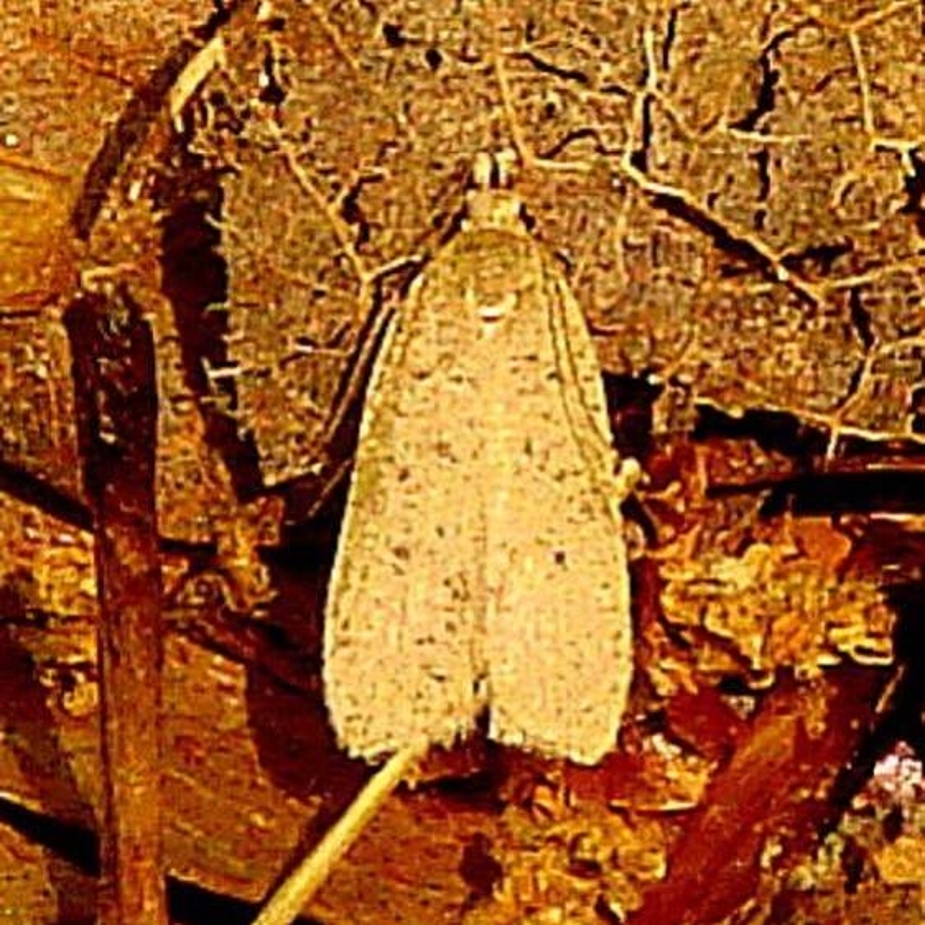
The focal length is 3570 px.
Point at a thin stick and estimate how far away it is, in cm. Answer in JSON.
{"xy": [125, 596], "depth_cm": 9.1}
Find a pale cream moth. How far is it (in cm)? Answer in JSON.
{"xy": [483, 515], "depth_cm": 9.2}
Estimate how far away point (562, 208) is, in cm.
9.1
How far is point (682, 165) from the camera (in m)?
0.090
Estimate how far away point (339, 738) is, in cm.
9.3
